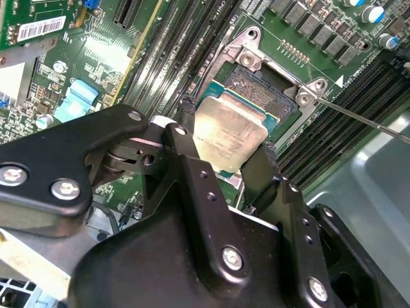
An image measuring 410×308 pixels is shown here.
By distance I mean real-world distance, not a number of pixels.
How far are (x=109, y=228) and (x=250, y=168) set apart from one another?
19.3cm

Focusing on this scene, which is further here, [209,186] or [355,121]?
[355,121]

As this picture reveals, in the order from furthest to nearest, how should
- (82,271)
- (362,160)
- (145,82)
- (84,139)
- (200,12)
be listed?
(362,160)
(145,82)
(200,12)
(84,139)
(82,271)

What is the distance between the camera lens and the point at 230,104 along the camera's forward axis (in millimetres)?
137

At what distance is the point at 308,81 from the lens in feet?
0.538

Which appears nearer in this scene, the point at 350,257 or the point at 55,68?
the point at 350,257

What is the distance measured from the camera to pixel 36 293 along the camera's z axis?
0.212 meters

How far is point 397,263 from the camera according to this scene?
13.7cm

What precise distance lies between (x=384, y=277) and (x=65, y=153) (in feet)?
0.370

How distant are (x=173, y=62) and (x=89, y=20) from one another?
5.4cm

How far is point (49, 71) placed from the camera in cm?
16.6

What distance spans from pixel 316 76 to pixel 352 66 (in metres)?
0.022

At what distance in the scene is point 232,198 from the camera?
0.735 feet

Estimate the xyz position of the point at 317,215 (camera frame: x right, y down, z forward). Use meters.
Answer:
(0.051, 0.028, 0.112)

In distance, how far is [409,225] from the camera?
0.142m

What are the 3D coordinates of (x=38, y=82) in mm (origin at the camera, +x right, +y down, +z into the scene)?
(-112, -47, 171)

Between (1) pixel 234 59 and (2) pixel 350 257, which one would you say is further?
(1) pixel 234 59

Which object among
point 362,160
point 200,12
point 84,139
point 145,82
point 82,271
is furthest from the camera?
point 362,160

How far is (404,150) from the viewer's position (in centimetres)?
16.8

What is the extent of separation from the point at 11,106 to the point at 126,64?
94 mm

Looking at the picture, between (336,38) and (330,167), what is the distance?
9.8 cm

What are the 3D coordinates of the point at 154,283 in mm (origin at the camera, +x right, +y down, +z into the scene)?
(-11, 28, 54)

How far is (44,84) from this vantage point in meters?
0.171
